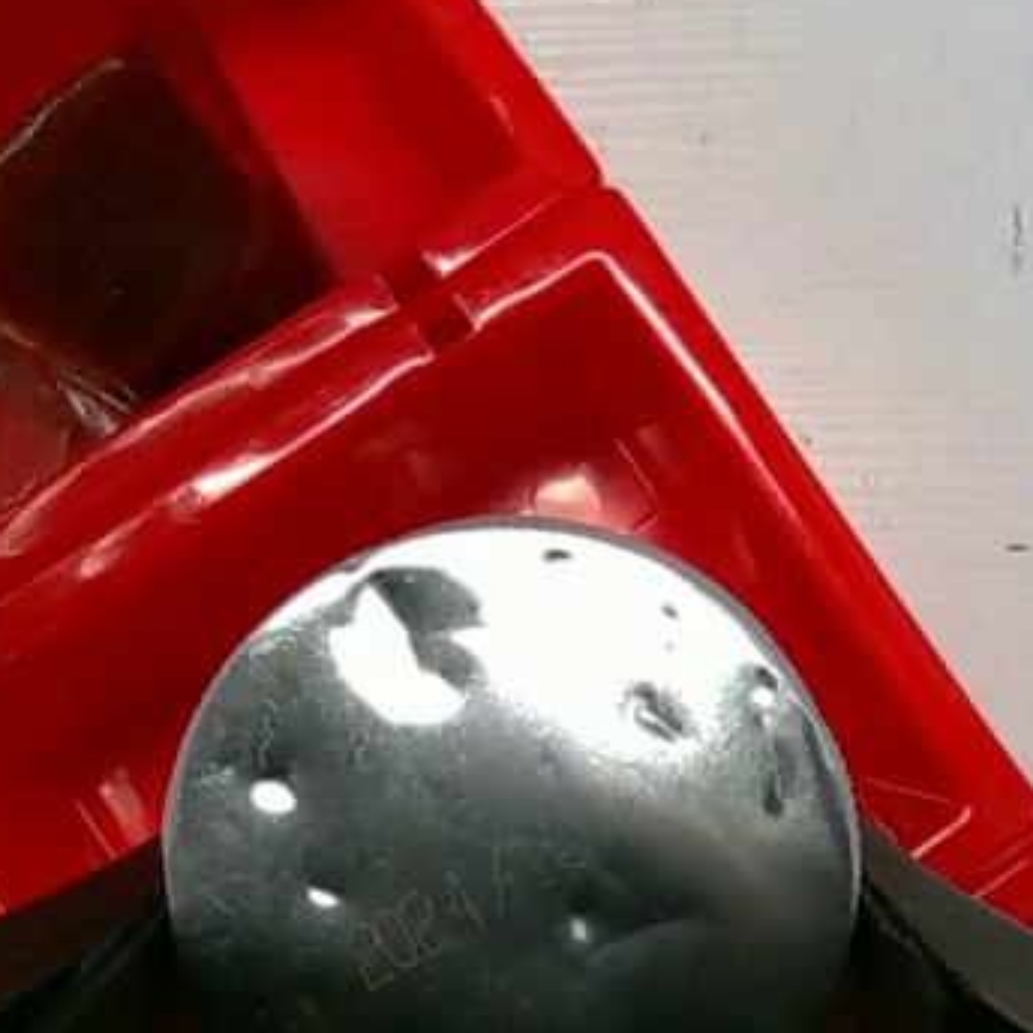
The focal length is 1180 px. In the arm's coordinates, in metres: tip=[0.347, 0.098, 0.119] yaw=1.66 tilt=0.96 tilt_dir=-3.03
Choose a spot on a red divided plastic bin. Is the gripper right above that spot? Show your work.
Red divided plastic bin: pixel (502, 352)
Where the gripper would land: (537, 803)
Error right in the image ≈ -0.009 m
Error up in the image ≈ 0.070 m
Image right, in the arm's axes = (cos(yaw), sin(yaw)) = (cos(1.66), sin(1.66)) = (-0.089, 0.996)
Image up, in the arm's axes = (-sin(yaw), cos(yaw)) = (-0.996, -0.089)
Move = error right × image right + error up × image up = -0.009 × (-0.089, 0.996) + 0.070 × (-0.996, -0.089) = (-0.069, -0.015) m
New position = tip + move = (0.347, 0.098) + (-0.069, -0.015) = (0.278, 0.083) m
Distance to move = √((-0.069)² + (-0.015)²) = 0.071 m
Lined up (within 0.02 m)? 0.071 ≥ 0.02, so no
